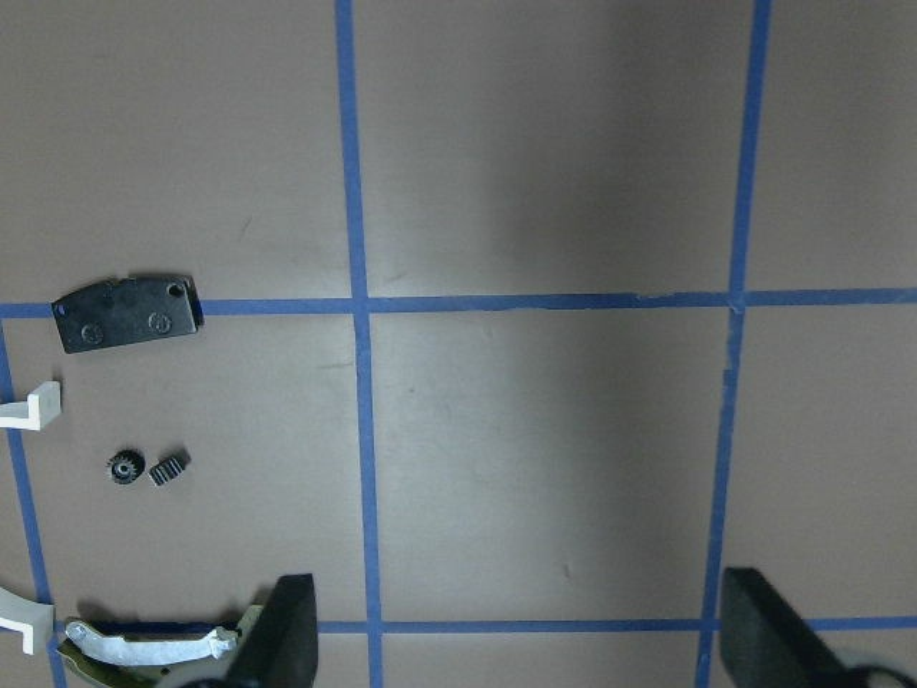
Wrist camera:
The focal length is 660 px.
[INFO] the small black bearing gear at 125,466 depth (centimeters): 45.4
[INFO] sideways alignment to the small black bearing gear at 125,466 (centimeters): 24.5 to the left
